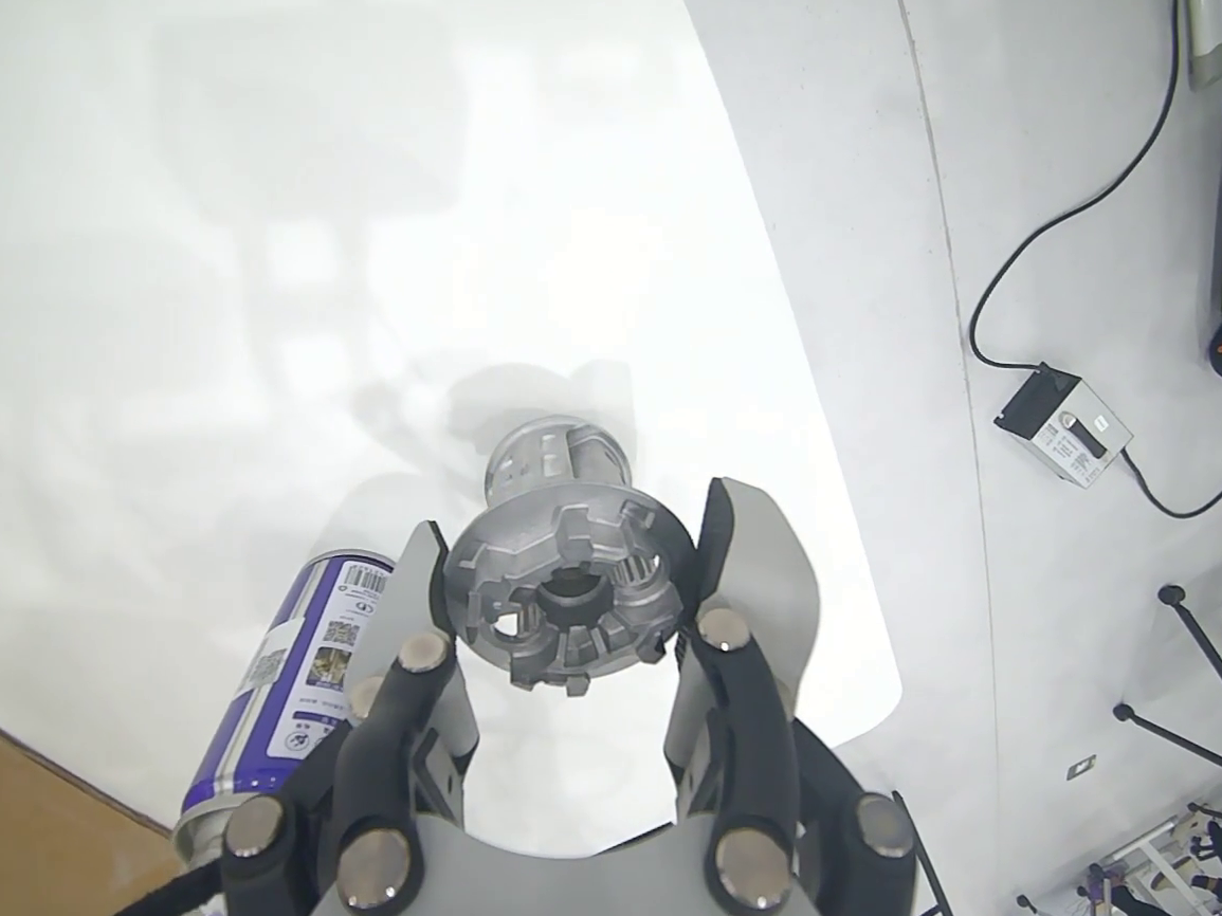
| camera depth of the can @ column 288, row 704 | 0.12 metres |
| 3D dist the can @ column 288, row 704 to the power adapter @ column 1058, row 417 | 1.23 metres |
| width (the power adapter @ column 1058, row 417) | 0.15 metres |
